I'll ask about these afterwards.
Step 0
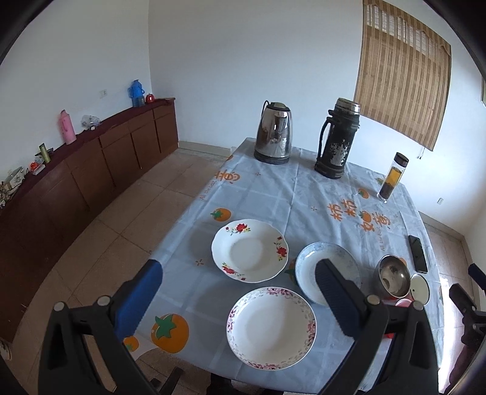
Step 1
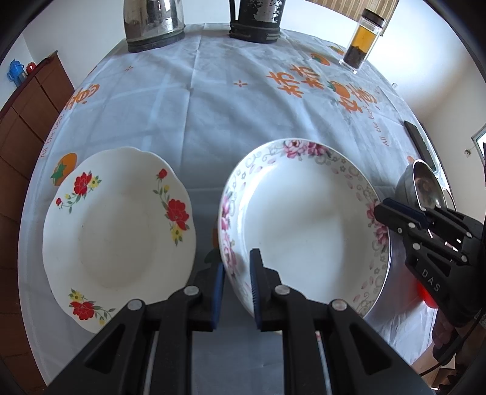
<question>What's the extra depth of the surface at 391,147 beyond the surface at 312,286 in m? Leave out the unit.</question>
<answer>0.10</answer>
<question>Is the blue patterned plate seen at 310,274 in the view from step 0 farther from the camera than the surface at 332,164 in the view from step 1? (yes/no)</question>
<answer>yes</answer>
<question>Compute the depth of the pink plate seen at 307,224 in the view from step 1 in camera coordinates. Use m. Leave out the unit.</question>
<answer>0.16</answer>
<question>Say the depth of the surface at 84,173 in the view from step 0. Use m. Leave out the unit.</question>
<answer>1.27</answer>
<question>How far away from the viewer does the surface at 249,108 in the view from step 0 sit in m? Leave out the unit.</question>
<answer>1.89</answer>
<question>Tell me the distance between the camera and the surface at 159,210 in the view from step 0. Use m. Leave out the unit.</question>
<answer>1.69</answer>
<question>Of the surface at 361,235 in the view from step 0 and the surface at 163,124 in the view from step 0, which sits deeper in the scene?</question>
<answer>surface at 163,124 in the view from step 0</answer>
